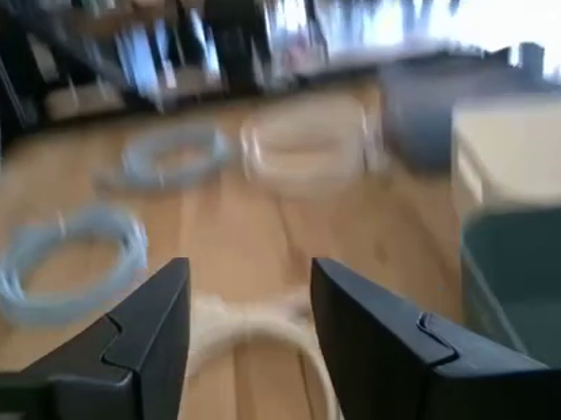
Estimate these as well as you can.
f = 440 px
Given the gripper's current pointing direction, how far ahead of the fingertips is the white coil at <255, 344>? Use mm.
155 millimeters
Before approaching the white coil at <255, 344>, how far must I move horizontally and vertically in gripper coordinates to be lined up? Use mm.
right by 14 millimeters / down by 140 millimeters
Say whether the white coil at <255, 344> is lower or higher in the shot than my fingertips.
lower
